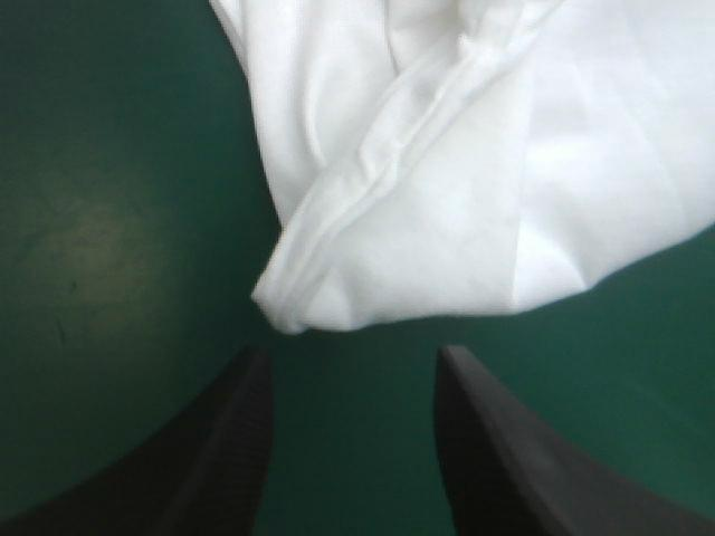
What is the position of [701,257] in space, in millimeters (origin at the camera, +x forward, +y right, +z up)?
(171, 107, -5)

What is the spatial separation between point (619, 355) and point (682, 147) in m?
0.07

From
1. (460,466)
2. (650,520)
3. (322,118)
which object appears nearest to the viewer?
(650,520)

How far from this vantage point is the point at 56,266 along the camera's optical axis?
165 mm

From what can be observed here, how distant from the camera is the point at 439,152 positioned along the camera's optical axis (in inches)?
5.92

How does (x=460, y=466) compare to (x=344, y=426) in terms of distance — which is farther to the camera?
(x=344, y=426)

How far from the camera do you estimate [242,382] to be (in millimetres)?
97

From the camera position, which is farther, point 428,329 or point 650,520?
point 428,329

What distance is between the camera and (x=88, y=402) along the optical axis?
17.3 cm

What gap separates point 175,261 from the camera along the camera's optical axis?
6.52 inches

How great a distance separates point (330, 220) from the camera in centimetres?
13.3

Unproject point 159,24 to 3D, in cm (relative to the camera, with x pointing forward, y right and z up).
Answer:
(15.4, -5.4, 6.0)

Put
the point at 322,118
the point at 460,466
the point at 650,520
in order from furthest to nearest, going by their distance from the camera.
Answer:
1. the point at 322,118
2. the point at 460,466
3. the point at 650,520

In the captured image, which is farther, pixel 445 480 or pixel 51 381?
pixel 51 381

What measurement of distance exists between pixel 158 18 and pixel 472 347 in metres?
0.13

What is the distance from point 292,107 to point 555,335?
0.350ft

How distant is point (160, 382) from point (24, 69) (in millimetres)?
98

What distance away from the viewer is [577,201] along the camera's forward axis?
0.16 m

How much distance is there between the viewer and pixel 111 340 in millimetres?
170

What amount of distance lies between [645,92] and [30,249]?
182 mm

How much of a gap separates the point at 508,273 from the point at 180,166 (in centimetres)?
9.9

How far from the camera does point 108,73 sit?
15.5 cm

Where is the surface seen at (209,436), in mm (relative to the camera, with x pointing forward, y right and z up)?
(81, -21, -29)
